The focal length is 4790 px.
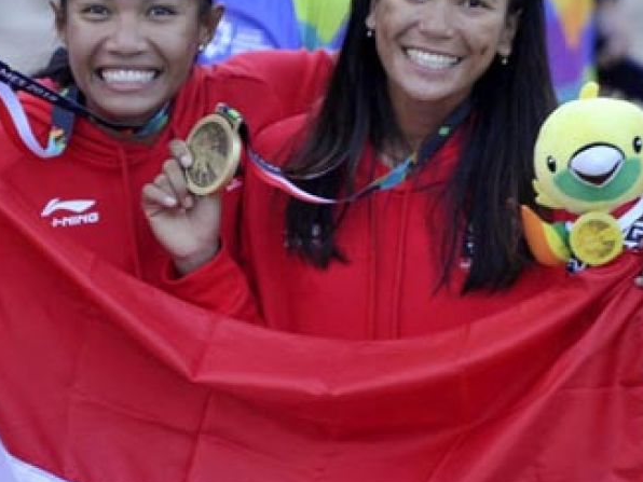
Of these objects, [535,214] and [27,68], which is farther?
[27,68]

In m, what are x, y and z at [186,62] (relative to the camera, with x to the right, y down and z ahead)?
(-0.23, -0.30, 7.99)

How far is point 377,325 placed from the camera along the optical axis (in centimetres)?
777

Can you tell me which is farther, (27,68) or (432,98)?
(27,68)

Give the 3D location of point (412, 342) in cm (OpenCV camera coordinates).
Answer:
(14, 16, 754)

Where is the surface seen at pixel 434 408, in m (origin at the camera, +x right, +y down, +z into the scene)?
(0.18, 0.26, 7.52)

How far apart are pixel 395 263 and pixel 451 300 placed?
12 centimetres

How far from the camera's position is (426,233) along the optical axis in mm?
7739

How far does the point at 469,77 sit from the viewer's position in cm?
775

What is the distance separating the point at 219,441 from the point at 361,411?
0.88 feet

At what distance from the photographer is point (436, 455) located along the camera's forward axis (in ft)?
24.8

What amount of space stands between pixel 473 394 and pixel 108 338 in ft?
2.21

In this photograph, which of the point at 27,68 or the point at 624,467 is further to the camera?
the point at 27,68

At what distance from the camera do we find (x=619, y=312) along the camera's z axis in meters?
7.29

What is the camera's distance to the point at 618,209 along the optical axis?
7.26 meters

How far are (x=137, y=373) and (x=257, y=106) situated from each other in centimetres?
80

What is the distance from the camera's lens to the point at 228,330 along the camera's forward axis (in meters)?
7.60

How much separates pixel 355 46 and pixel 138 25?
1.28 ft

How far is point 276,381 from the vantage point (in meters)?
7.50

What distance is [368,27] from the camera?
801 centimetres

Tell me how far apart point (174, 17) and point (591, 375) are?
1081 mm
